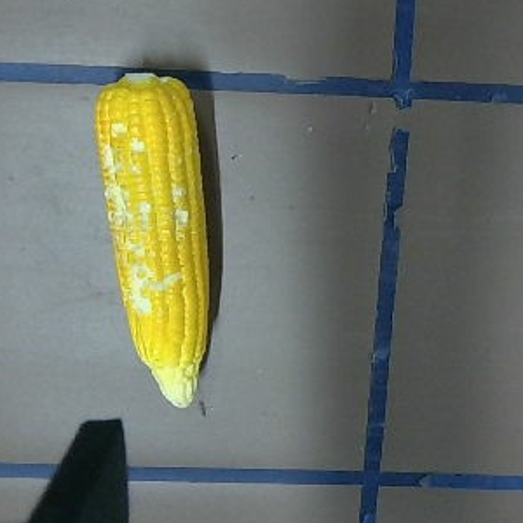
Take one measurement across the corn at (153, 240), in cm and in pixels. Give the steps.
Actual span ≈ 4.4 cm
Edge pixels: (116, 246), (204, 233)
Span in the image = √((204 - 116)² + (246 - 233)²) = 89 px
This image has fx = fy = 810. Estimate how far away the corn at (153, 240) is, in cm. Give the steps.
Distance = focal length · actual span / span in the image = 810 · 4.4 / 89 = 40.0 cm
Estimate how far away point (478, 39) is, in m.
0.430
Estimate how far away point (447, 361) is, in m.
0.475
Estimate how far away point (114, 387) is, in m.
0.473
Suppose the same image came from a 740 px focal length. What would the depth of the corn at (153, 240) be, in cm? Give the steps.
Distance = focal length · actual span / span in the image = 740 · 4.4 / 89 = 36.6 cm
